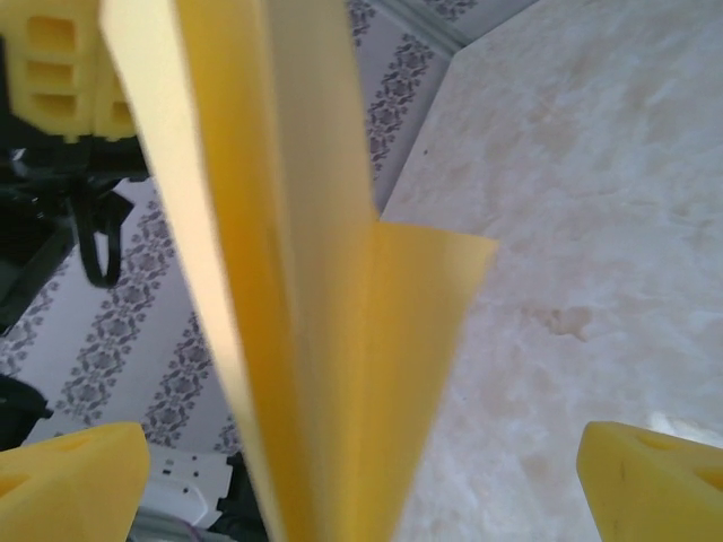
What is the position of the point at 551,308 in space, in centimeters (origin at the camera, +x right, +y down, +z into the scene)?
(16.0, 2.8, 37.4)

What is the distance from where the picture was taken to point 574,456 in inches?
11.89

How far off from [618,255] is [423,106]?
1.916ft

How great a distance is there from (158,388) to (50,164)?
728mm

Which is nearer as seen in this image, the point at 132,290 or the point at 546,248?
the point at 546,248

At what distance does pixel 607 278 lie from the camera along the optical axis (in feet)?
1.11

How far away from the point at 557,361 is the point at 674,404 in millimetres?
92

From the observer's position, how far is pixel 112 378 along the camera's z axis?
0.74 metres

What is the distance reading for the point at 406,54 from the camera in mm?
814

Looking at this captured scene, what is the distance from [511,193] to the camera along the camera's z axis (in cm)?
49.5

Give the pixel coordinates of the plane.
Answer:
(318, 340)

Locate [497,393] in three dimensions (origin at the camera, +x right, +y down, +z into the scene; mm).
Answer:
(119, 103, 388)

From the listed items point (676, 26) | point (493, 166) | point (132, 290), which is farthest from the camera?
point (132, 290)

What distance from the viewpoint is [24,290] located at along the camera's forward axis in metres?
0.24

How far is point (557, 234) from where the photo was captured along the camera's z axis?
405 mm

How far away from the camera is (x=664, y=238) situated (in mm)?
310

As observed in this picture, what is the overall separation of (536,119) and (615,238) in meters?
0.23
